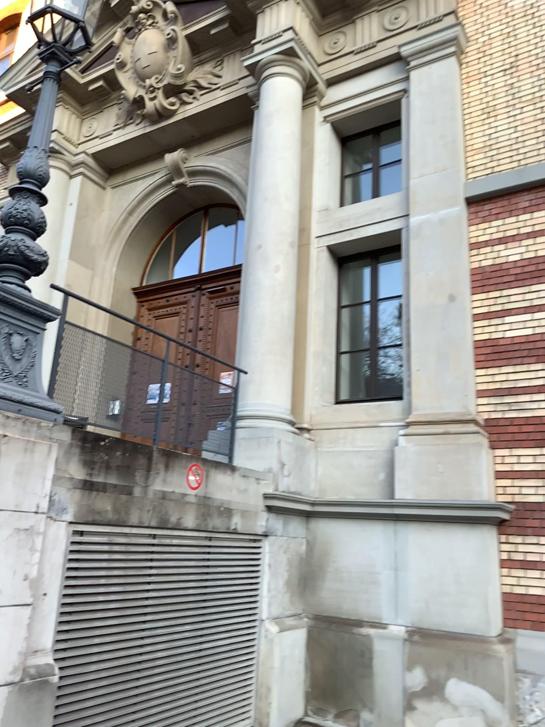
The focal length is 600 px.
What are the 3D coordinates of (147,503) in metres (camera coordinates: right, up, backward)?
(-0.85, -1.01, -4.13)

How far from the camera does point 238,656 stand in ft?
15.9

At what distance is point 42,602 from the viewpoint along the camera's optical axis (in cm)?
329

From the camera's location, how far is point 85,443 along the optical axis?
145 inches

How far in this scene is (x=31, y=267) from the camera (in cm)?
381

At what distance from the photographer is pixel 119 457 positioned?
3908 millimetres

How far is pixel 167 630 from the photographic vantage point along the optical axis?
4.16 m

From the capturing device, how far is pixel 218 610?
4672 mm

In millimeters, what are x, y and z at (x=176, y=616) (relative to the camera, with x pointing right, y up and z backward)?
(-674, -1841, -4254)

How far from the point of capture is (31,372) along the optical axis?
3.63 meters

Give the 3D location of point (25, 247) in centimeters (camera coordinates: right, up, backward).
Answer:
(-156, 69, -381)

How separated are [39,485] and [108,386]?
1.37m

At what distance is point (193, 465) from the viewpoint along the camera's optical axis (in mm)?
4531

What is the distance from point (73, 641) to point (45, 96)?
3.56 meters
